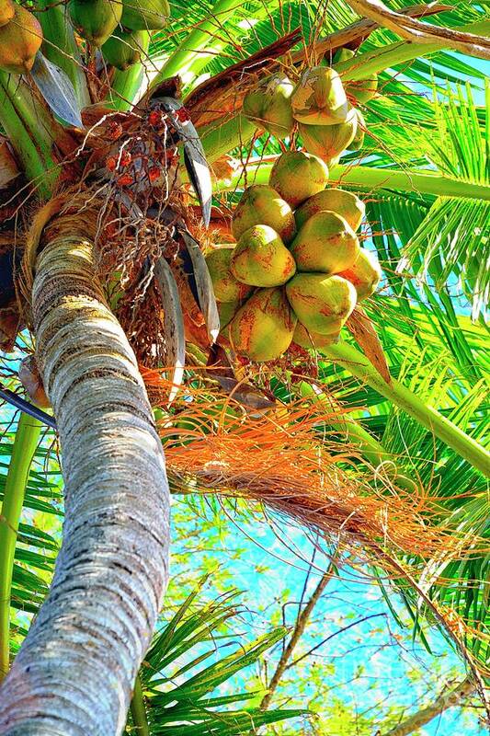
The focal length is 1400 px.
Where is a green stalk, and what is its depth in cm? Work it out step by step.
Position in the image: (362, 441)
Edge pixels: (301, 383), (415, 489)
Apparent size = sqrt((415 - 301)^2 + (489 - 383)^2) = 156 px
Real size ≈ 51.9 cm
Depth = focal length * real size / apparent size = 1400 * 51.9 / 156 = 465.8 cm
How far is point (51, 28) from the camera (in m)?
3.951
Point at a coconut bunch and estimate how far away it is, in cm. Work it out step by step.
Position in the image: (291, 261)
Edge pixels: (260, 361), (321, 160)
Apparent size = sqrt((321 - 260)^2 + (361 - 160)^2) = 210 px
Real size ≈ 54.3 cm
Depth = focal length * real size / apparent size = 1400 * 54.3 / 210 = 362.0 cm
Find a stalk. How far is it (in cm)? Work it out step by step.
Position in the image: (411, 405)
Edge pixels: (328, 346), (488, 464)
Apparent size = sqrt((488 - 328)^2 + (464 - 346)^2) = 199 px
Real size ≈ 59.3 cm
Depth = focal length * real size / apparent size = 1400 * 59.3 / 199 = 417.2 cm
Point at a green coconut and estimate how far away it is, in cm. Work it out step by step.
Position in the image: (263, 326)
Edge pixels: (246, 355), (283, 289)
Apparent size = sqrt((283 - 246)^2 + (355 - 289)^2) = 76 px
Real size ≈ 19.7 cm
Depth = focal length * real size / apparent size = 1400 * 19.7 / 76 = 362.9 cm
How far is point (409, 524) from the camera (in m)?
4.213
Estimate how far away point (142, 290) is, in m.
3.718
